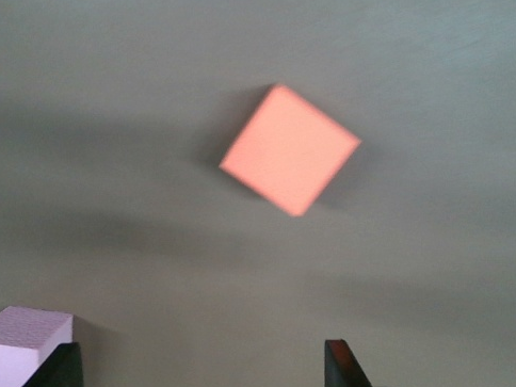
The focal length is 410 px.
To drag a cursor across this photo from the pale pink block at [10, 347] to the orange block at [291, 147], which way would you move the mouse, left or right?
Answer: Right
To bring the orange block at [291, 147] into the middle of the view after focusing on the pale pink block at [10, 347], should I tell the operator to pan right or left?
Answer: Right
